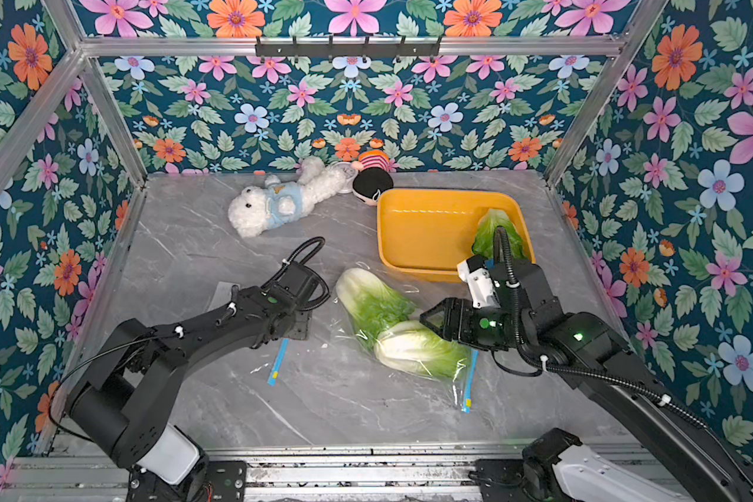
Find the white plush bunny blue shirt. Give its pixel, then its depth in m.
(252, 211), 1.040 m
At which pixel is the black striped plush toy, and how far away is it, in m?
(372, 176), 1.134 m
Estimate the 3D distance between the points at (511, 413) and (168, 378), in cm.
67.9
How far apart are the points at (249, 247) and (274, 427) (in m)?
0.422
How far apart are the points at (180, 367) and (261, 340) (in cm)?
18.8
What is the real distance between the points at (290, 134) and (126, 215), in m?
0.511
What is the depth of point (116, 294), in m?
1.009
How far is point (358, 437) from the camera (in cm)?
81.0
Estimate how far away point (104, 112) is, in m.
1.067
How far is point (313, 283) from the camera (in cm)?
74.4
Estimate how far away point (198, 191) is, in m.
1.206
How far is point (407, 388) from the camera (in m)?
0.861
